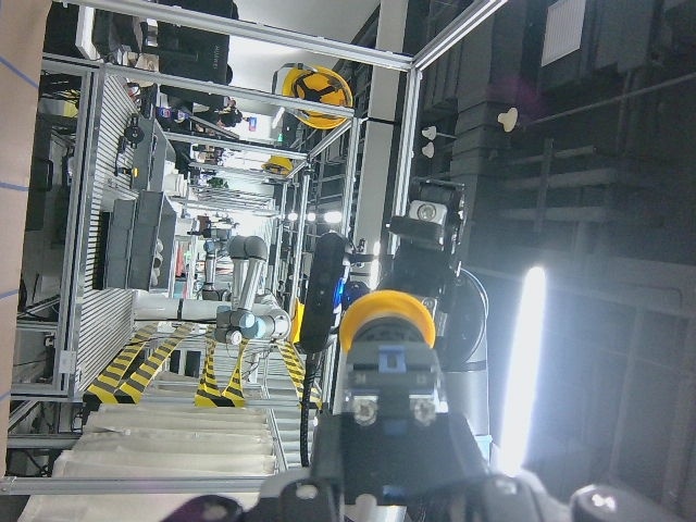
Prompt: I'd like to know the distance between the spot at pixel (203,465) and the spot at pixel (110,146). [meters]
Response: 1.784

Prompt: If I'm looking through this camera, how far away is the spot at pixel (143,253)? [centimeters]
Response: 197.7

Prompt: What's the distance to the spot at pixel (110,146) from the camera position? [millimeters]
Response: 1992

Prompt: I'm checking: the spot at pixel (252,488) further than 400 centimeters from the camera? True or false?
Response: false

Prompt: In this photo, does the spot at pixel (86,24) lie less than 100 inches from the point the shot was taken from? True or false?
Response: true

